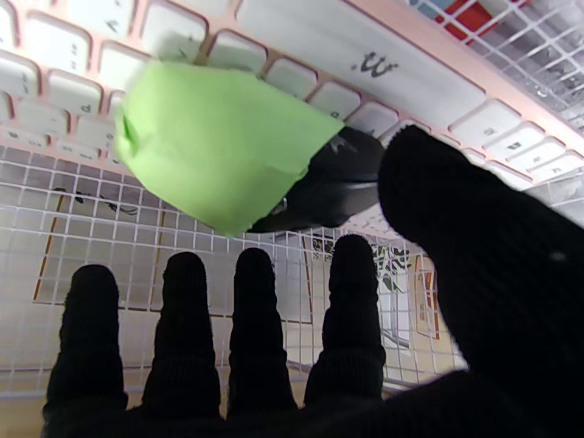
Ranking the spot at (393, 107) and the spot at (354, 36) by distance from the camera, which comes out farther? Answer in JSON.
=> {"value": "spot at (393, 107)"}
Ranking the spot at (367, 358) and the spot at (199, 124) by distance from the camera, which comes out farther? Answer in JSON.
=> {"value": "spot at (367, 358)"}
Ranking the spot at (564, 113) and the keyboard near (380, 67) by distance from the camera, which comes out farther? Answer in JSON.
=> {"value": "spot at (564, 113)"}
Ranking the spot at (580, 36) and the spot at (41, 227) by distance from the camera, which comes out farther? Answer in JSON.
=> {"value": "spot at (41, 227)"}
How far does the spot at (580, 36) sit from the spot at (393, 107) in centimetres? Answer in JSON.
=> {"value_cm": 8.8}
